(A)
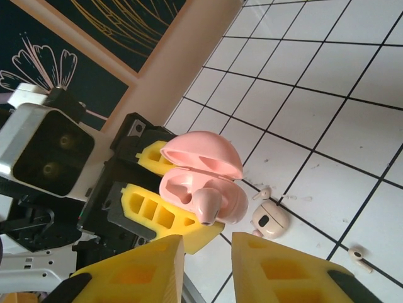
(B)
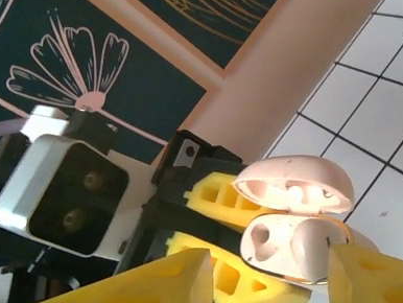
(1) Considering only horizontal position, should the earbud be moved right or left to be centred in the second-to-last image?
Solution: Left
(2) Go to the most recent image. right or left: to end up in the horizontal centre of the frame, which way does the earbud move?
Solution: Left
